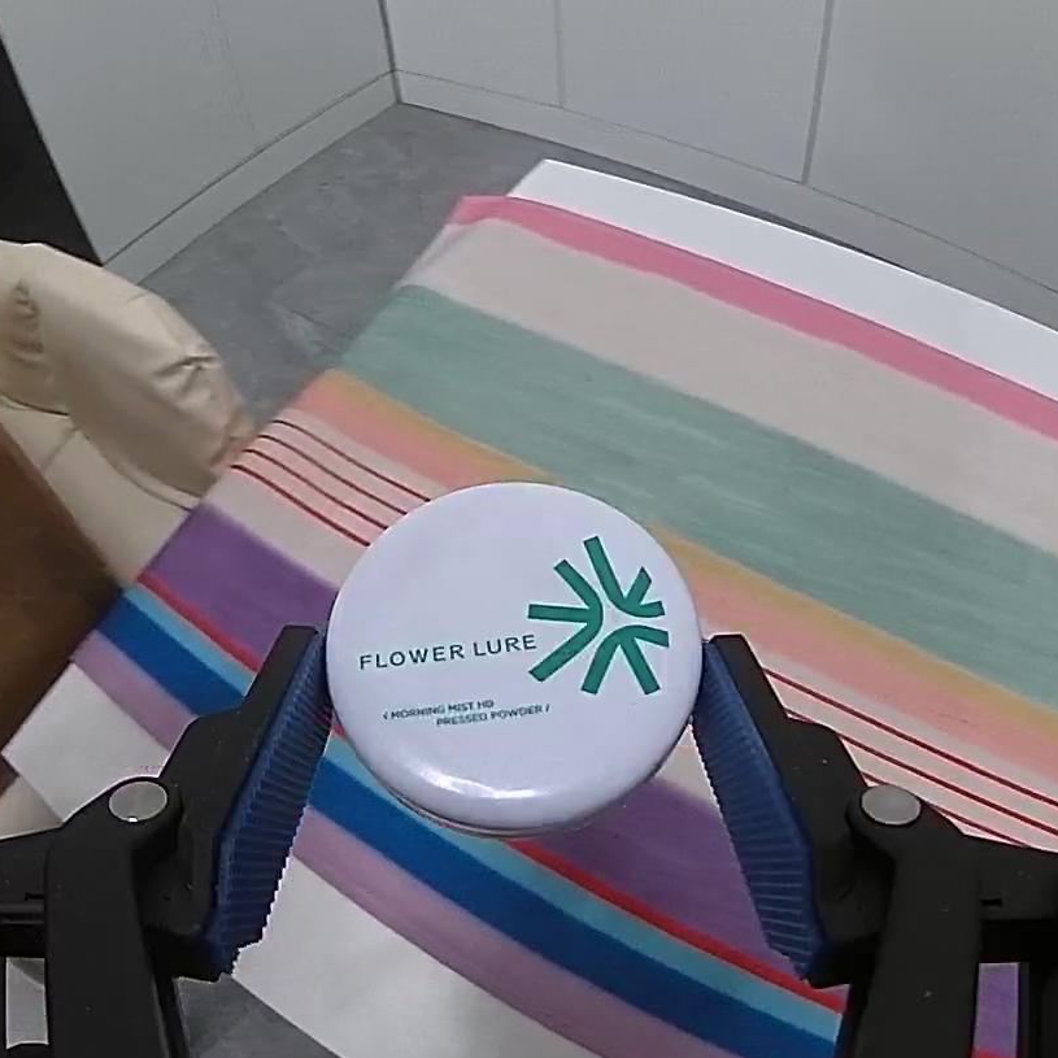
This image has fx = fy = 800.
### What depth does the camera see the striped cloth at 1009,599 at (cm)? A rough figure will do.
33cm.

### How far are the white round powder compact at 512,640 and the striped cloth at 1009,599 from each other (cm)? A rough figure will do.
33cm.

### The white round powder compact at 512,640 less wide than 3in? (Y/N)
Y.

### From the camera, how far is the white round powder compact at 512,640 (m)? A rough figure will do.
0.11m.

